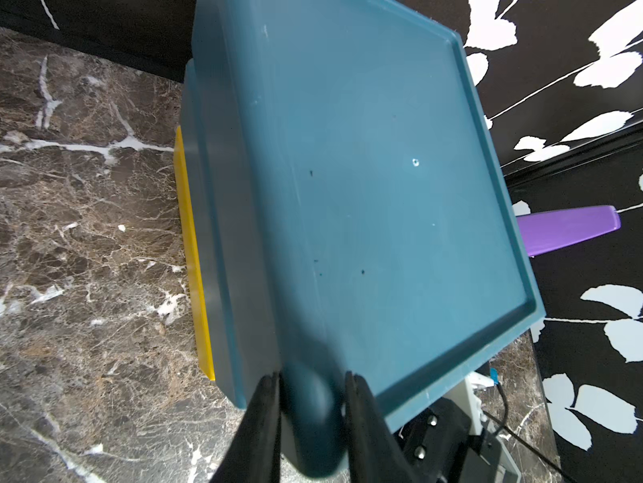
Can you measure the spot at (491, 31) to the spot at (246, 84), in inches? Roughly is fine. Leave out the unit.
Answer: 14
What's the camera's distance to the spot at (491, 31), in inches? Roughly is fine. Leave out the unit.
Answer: 13
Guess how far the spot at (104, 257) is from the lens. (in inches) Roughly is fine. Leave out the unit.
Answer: 10
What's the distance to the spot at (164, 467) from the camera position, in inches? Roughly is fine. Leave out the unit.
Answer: 10
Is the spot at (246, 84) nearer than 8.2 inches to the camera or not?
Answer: Yep
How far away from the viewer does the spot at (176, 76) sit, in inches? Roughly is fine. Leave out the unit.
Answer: 12
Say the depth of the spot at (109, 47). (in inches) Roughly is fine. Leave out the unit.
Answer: 11
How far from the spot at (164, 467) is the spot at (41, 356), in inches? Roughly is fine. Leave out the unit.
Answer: 5
